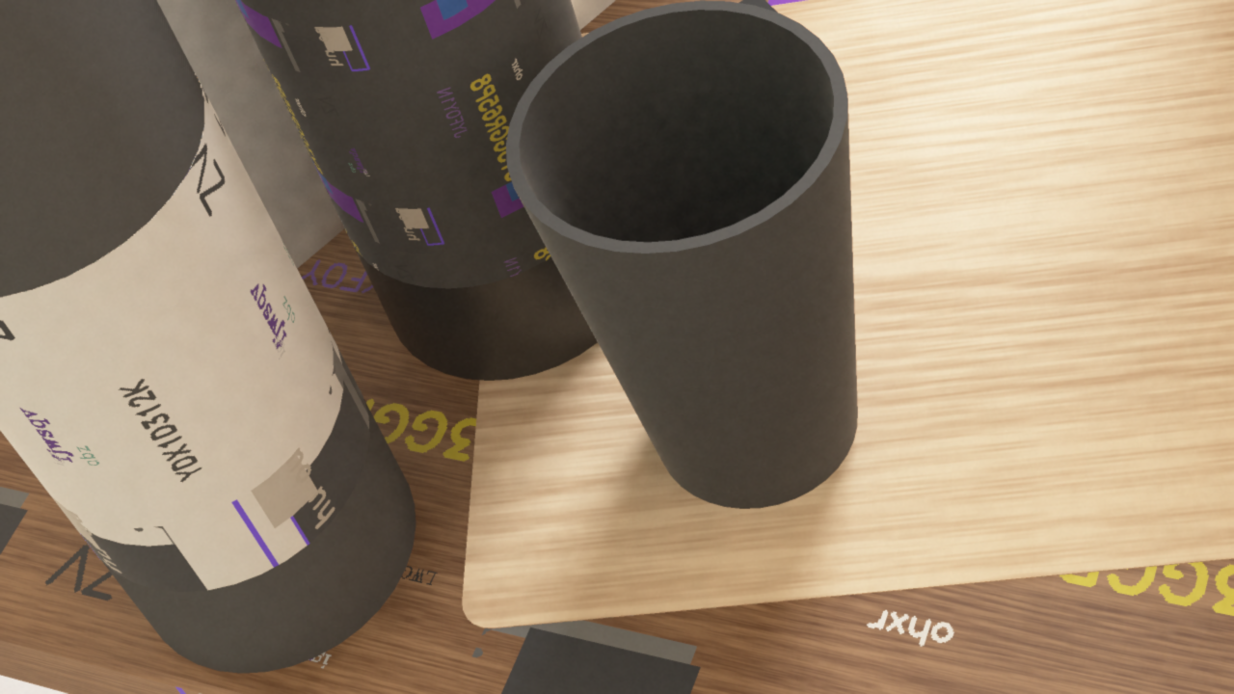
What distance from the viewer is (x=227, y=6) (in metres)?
0.52

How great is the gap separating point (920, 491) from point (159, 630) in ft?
0.64

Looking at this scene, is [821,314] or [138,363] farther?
[821,314]

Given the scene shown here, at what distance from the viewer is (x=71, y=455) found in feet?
1.41

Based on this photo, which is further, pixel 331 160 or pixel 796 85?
pixel 331 160

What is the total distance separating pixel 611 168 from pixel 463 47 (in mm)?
47

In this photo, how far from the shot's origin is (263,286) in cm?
43.2

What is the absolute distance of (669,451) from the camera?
49.1 cm

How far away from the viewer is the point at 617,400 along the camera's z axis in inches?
20.95

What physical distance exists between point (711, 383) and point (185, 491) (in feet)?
0.39

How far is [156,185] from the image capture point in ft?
1.28

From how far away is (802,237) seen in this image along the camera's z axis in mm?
421

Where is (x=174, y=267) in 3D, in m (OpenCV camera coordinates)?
(-0.089, -0.016, 0.403)

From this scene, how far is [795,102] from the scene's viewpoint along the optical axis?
45.6 cm

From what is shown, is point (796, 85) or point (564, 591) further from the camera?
point (564, 591)

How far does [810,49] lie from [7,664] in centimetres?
28.0

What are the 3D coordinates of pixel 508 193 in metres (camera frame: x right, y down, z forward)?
(-0.027, -0.038, 0.492)
